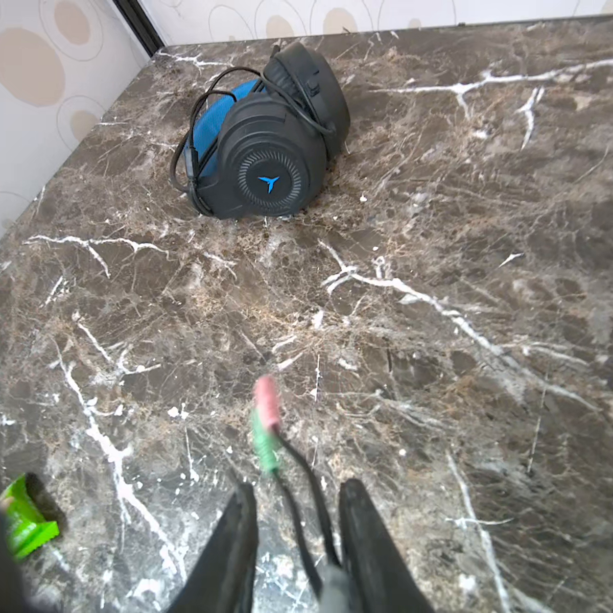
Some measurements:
Would a sideways shift to the camera's left take the gripper away from or toward the green snack packet seen at <29, 531>?
[a] away from
[b] toward
[b] toward
To slide the black headphones away from the green snack packet seen at <29, 531>, which way should I push it, right or left, from the camera's view?
[a] right
[b] left
[a] right
